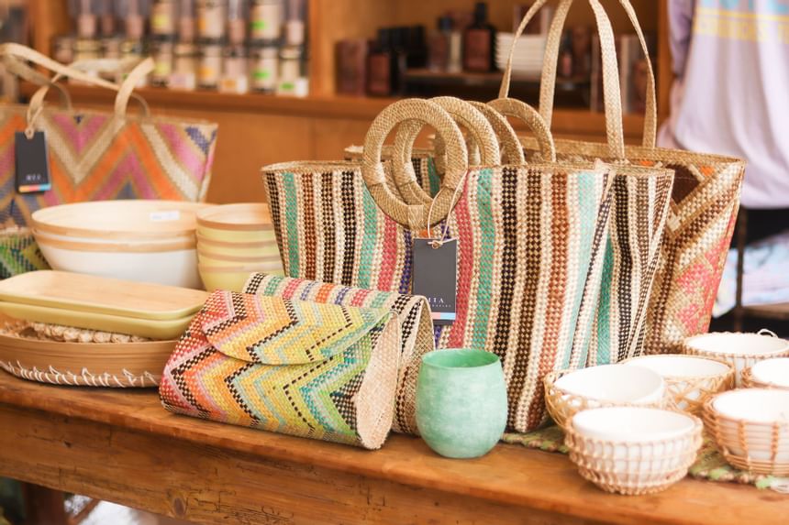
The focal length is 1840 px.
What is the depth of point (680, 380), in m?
1.885
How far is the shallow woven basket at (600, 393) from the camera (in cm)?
184.3
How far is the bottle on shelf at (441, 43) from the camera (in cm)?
420.9
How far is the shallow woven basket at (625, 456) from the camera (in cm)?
174.8
